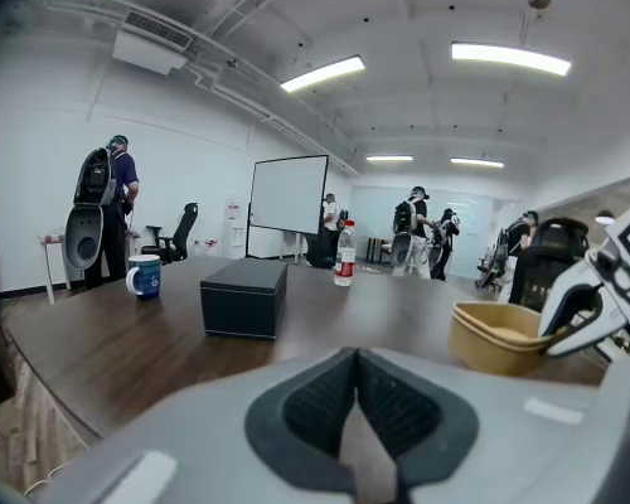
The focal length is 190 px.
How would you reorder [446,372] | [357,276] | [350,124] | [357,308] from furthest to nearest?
[350,124]
[357,276]
[357,308]
[446,372]

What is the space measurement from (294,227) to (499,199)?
552.9cm

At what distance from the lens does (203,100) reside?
2588 mm

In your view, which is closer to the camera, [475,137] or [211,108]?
[211,108]

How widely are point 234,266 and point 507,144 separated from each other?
6.189 meters

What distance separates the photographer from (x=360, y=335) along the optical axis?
351 mm

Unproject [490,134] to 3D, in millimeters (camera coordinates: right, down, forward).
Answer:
(4234, -3048, 3052)

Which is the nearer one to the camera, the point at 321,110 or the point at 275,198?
the point at 275,198

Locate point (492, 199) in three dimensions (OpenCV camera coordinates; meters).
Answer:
(4.779, -1.498, 3.758)

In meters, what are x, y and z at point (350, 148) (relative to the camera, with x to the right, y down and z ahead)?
(1.075, -3.394, 5.650)

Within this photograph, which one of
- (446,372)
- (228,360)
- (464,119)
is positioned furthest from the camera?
(464,119)

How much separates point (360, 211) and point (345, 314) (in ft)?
18.683

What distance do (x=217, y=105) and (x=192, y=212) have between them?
6.487 ft

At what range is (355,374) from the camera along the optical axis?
97mm

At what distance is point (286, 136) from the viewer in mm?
4238

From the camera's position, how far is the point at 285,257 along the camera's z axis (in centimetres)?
458.4

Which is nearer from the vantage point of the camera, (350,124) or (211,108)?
(211,108)

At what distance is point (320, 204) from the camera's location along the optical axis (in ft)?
6.974

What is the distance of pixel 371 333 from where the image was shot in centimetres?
36.0

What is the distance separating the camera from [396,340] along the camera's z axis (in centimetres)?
33.1

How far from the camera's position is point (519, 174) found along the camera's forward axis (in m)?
3.243

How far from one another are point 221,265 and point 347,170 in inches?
230.99

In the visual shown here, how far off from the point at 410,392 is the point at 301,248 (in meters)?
4.421
